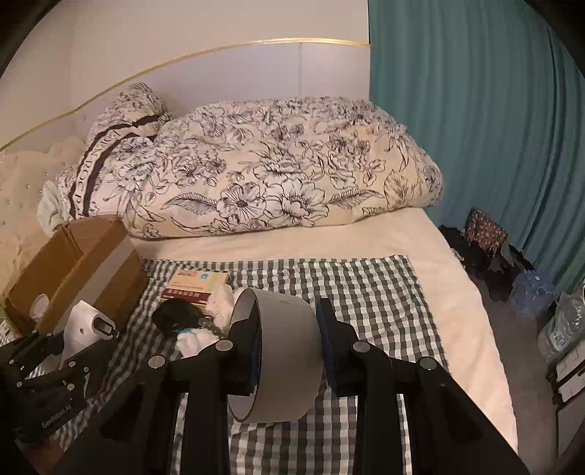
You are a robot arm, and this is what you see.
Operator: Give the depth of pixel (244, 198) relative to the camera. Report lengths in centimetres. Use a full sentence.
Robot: Pixel (244, 198) lies at roughly 45.4 cm from the camera.
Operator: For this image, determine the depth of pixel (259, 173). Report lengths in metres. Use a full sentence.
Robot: The range from the camera to pixel (259, 173) is 0.469 m.
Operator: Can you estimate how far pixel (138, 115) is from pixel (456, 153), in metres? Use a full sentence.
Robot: Measured in 3D, the distance from pixel (456, 153) to pixel (138, 115) is 1.626 m.
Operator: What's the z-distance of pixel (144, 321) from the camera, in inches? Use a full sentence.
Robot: The estimated depth of pixel (144, 321) from the camera is 12.2 in.
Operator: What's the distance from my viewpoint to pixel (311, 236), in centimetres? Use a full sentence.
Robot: The z-distance from the camera to pixel (311, 236) is 47.8 cm.
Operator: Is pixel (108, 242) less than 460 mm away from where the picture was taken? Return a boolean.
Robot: True
